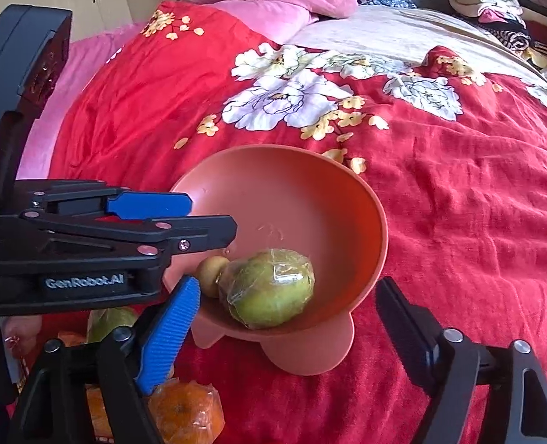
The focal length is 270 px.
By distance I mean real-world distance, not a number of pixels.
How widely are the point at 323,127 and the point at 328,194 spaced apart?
0.297 ft

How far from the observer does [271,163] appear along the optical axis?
0.20 meters

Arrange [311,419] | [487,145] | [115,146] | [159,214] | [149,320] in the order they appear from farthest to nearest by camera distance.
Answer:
[115,146]
[487,145]
[159,214]
[311,419]
[149,320]

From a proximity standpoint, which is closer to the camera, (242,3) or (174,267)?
(174,267)

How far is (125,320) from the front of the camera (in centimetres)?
13.7

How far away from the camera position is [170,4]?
0.34 meters

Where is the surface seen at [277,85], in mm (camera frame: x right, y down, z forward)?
(4, -189, 339)

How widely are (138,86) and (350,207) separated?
32.5cm

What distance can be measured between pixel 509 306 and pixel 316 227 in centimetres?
13.8

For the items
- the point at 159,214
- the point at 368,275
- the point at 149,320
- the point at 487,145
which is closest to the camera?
the point at 149,320

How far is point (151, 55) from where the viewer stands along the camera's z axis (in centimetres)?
30.2

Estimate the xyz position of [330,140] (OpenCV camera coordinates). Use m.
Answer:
(0.051, -0.073, 0.230)

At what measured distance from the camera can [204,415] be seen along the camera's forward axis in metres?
0.10

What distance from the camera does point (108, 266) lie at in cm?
7.7

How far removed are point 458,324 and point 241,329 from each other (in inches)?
4.64

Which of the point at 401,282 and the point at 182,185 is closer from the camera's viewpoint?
the point at 401,282

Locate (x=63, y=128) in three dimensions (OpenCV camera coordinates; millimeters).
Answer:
(-287, -122, 265)

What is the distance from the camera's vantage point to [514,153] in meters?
0.17

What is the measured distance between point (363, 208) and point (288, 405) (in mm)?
123

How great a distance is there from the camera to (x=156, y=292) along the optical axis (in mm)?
91

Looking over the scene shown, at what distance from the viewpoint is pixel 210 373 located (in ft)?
0.43

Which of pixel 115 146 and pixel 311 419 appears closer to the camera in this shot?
pixel 311 419

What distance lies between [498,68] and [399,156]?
0.54 meters
